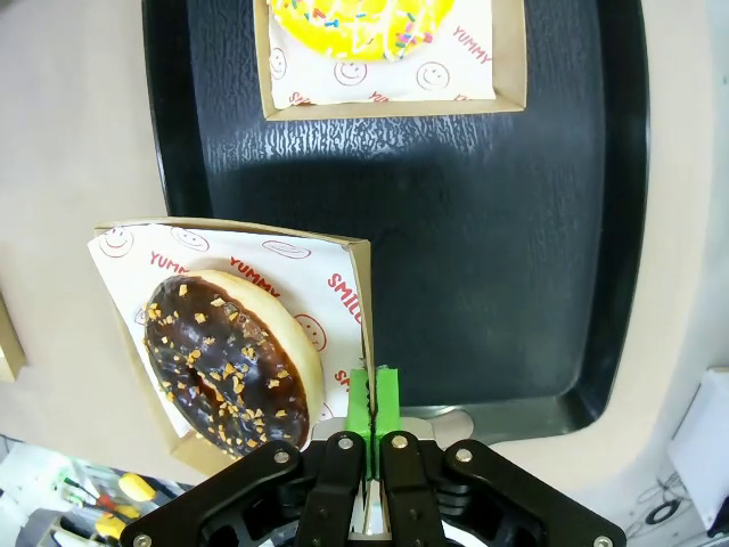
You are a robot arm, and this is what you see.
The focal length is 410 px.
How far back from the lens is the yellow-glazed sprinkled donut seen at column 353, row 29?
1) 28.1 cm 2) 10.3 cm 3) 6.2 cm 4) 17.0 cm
4)

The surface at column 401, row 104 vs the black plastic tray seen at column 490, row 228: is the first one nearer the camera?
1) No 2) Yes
2)

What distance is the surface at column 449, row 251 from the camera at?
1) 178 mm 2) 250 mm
2)

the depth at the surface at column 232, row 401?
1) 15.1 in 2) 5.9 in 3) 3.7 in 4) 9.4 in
2)

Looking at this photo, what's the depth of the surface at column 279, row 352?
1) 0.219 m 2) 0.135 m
2)

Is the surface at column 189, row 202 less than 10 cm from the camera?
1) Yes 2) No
2)

